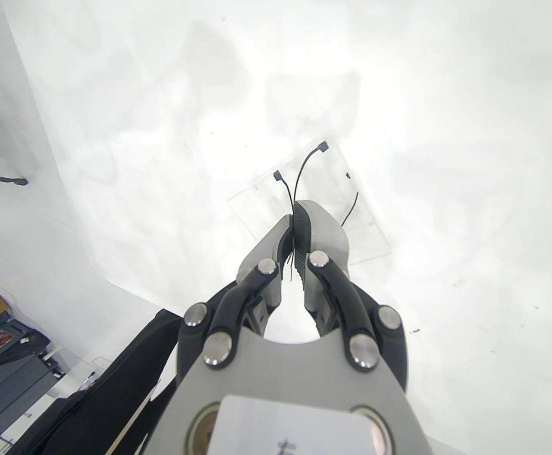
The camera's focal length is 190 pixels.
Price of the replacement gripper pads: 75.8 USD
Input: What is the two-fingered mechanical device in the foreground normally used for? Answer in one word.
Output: Gripping
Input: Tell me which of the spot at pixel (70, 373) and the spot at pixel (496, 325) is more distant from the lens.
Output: the spot at pixel (70, 373)
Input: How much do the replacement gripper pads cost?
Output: The replacement gripper pads cost 75.8 USD.
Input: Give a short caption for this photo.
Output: Gripper holding thin black strips
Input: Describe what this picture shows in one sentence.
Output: A two-fingered robotic gripper holds thin black strips that look like cable ties above a white surface with a clear, flat, squarish item on it.
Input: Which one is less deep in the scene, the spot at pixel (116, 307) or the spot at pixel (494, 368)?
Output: the spot at pixel (494, 368)
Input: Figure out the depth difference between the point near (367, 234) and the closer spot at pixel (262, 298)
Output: about 3.9 inches
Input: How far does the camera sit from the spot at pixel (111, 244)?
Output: about 11.2 inches
